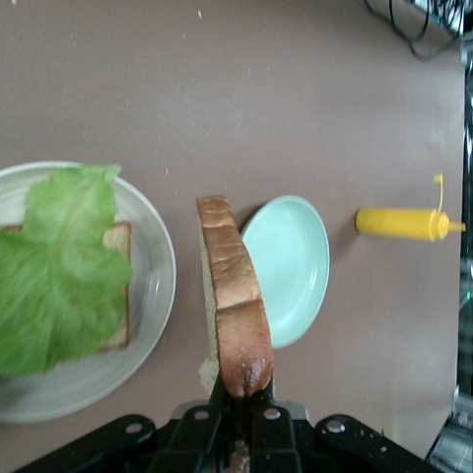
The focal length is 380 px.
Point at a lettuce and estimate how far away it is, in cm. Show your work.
Pixel: (39, 267)
Edges: (41, 181), (51, 367)
Span in the image = √((51 - 41)² + (367 - 181)²) = 186 px
Real span ≈ 14.6 cm
Distance = focal length × real span / span in the image = 380 × 14.6 / 186 = 29.8 cm
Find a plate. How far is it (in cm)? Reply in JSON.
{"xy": [154, 286], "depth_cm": 37.7}
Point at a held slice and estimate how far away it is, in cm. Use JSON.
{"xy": [235, 295], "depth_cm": 14.6}
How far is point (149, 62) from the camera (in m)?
0.369
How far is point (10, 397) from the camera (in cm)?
28.7
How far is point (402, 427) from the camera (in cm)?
98.2
